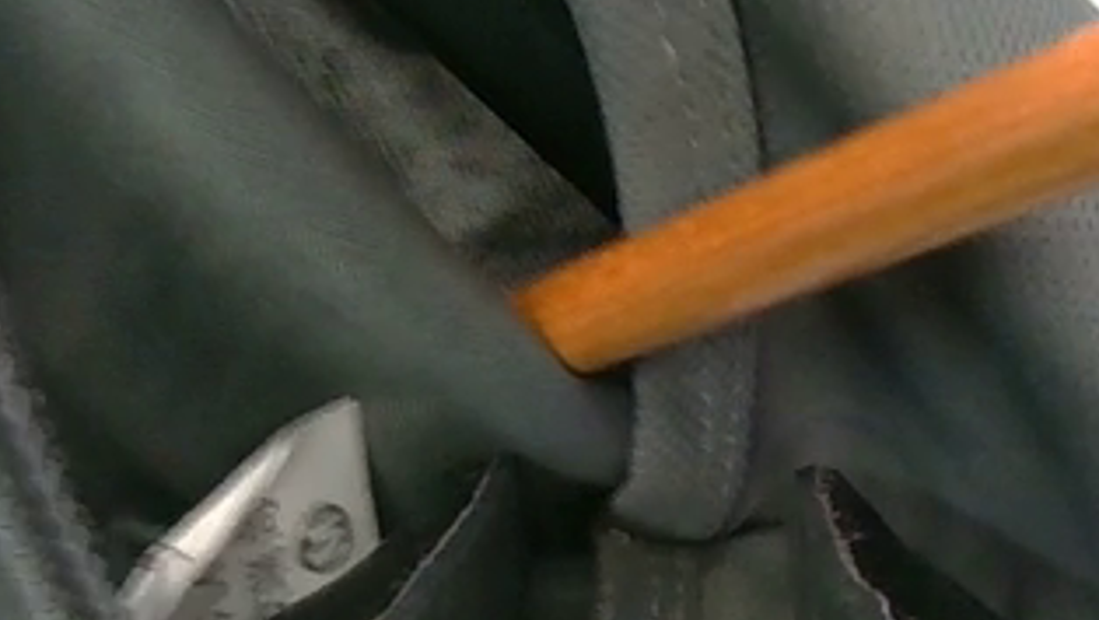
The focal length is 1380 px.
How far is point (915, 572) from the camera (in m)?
0.11
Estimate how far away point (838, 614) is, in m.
0.11
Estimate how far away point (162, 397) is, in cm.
12.8
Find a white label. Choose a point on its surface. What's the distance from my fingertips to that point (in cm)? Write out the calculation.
Where the fingertips would meet: pixel (656, 503), depth ≈ 14.9 cm
White label: pixel (278, 523), depth ≈ 13.0 cm
Forward = object depth − fingertip depth = 13.0 − 14.9 = -1.9 cm
Right of the fingertips ≈ -3.5 cm
Down from the fingertips ≈ 0.0 cm
Total distance = √(forward² + right² + down²) = √((-1.9)² + (-3.5)² + 0.0²) = 4.0 cm
